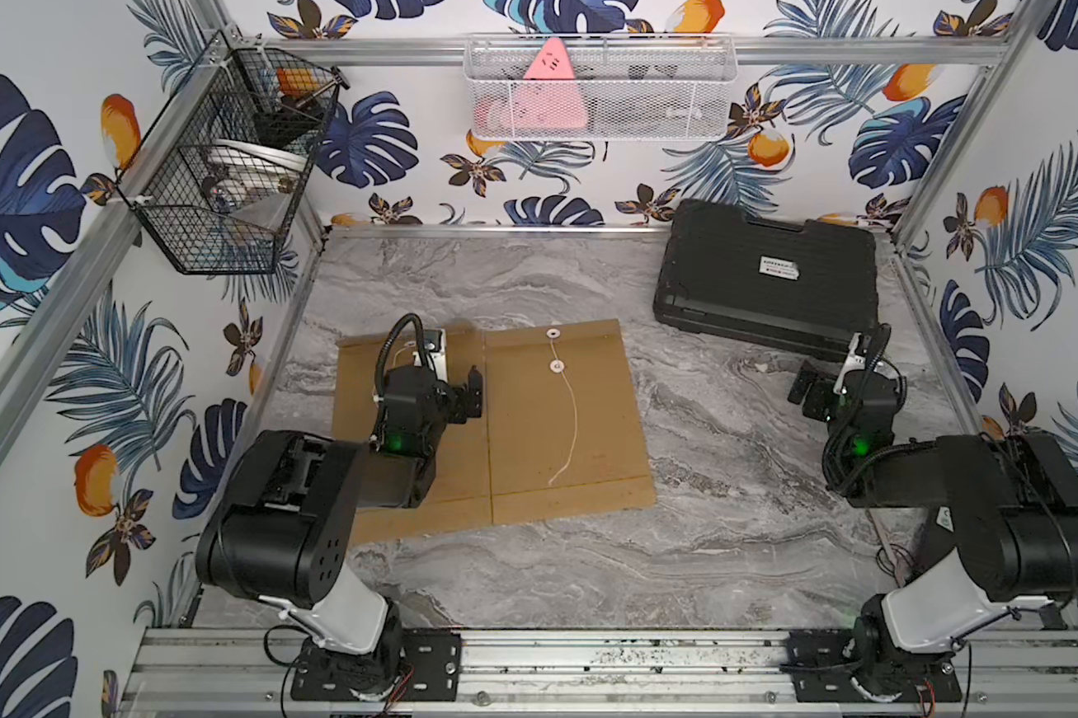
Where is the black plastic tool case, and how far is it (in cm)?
(814, 285), 107.2 cm
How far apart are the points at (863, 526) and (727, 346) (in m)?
0.342
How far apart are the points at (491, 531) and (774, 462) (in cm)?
43.4
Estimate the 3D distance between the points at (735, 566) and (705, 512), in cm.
8.1
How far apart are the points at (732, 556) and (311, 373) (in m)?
0.729
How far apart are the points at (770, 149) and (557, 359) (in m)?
0.547
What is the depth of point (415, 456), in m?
0.761
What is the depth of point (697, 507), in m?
0.899
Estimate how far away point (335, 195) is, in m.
1.226
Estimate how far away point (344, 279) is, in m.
1.171
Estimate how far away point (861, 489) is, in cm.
70.5
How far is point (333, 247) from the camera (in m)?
1.234
